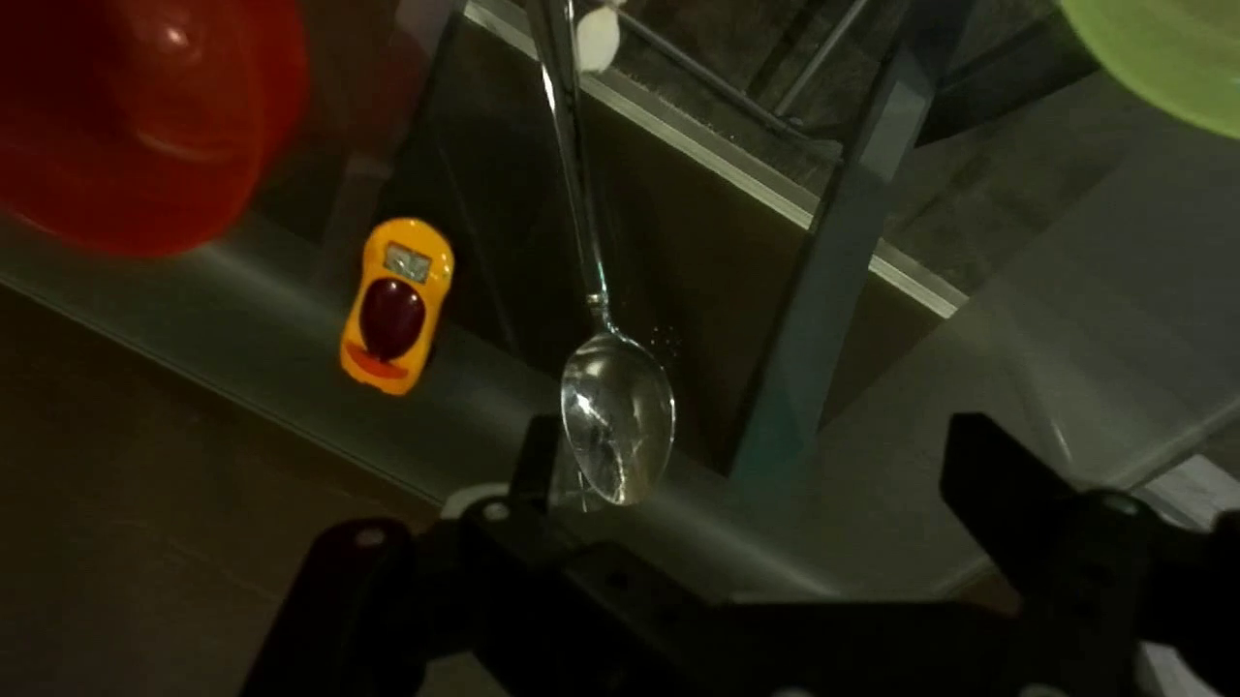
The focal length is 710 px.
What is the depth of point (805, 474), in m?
0.287
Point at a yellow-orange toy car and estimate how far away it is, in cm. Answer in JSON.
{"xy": [396, 304], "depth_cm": 24.8}
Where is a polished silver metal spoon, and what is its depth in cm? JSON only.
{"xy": [592, 265], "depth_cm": 24.9}
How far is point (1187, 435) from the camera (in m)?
0.242
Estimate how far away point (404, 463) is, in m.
0.333
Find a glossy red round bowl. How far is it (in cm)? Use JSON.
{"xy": [145, 125], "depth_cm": 23.7}
